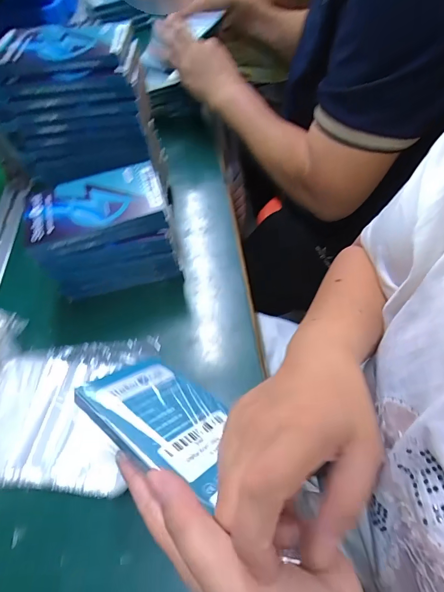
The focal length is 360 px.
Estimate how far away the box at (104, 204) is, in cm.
35.5
